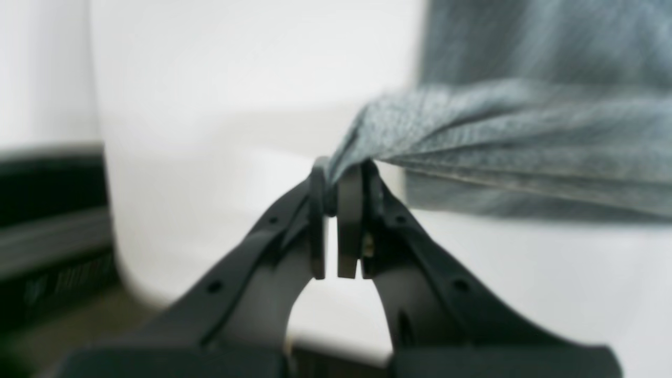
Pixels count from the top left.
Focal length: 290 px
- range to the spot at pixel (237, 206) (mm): 251
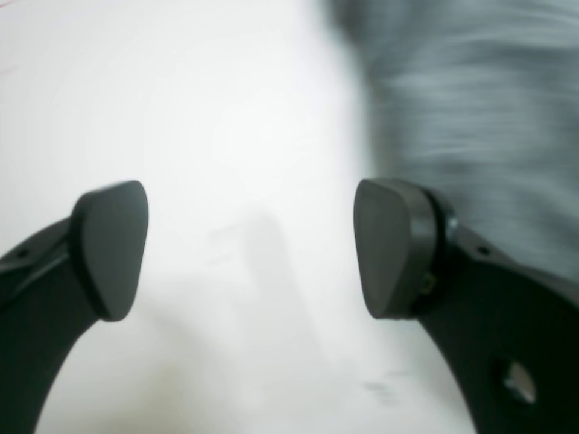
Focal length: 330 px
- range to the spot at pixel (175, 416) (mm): 159
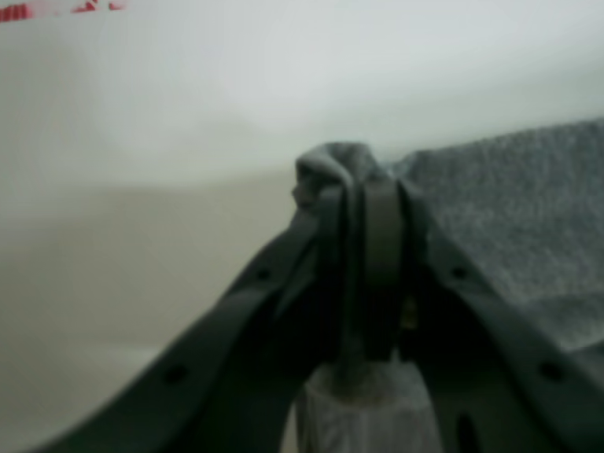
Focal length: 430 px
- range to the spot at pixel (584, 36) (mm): 175
